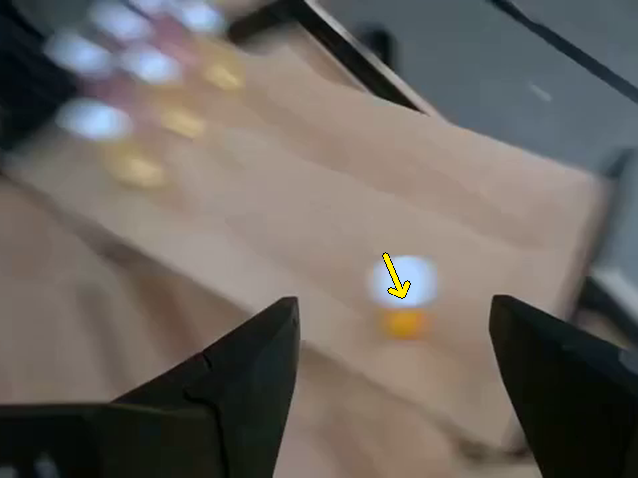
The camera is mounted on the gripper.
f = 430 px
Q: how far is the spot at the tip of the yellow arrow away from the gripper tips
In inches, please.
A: That's about 3.6 inches.
